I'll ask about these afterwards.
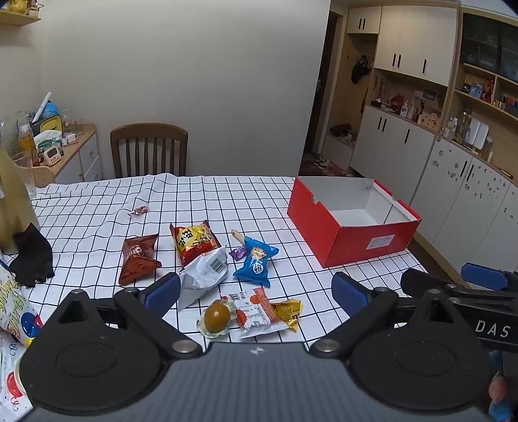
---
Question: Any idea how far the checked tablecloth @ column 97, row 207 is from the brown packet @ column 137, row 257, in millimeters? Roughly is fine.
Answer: 283

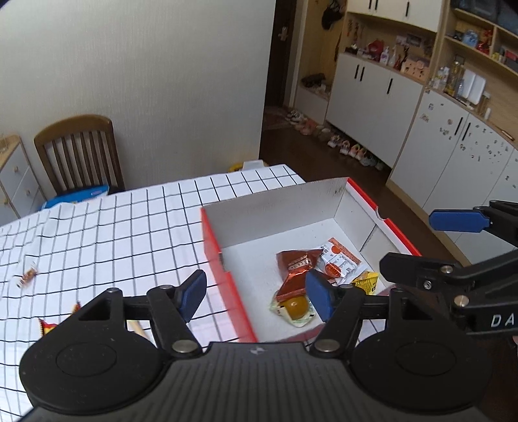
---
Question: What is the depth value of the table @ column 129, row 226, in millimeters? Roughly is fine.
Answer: 425

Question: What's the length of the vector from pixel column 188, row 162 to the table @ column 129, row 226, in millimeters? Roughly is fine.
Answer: 875

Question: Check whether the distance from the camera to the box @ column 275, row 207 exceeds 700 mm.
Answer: No

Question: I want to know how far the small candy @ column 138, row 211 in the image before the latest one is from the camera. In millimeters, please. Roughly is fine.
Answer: 529

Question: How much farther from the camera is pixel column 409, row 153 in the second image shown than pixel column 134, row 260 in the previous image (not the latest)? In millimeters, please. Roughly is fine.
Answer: 1216

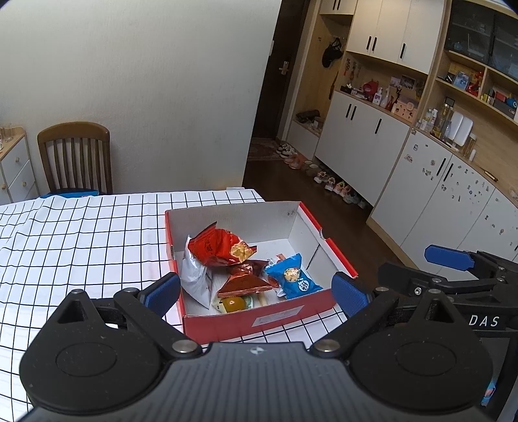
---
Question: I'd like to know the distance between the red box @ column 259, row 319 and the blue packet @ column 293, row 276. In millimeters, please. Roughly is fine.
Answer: 97

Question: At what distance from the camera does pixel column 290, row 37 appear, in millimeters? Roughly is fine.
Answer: 2320

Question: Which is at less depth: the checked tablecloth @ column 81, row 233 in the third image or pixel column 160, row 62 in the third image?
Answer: checked tablecloth @ column 81, row 233 in the third image

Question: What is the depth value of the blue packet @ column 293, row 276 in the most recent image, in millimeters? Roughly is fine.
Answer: 379

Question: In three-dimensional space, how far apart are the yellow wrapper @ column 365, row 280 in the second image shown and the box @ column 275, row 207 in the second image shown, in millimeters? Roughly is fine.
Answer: 190

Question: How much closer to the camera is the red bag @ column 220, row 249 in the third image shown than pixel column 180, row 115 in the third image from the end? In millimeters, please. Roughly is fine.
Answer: 794

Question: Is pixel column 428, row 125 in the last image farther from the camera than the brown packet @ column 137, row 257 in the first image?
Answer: Yes

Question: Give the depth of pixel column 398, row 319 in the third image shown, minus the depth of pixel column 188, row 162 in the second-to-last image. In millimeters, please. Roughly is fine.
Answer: -1152

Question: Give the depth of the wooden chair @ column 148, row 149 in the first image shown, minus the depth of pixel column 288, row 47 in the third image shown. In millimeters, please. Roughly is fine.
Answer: -1217

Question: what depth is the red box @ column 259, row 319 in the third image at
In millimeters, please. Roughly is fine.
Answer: 315

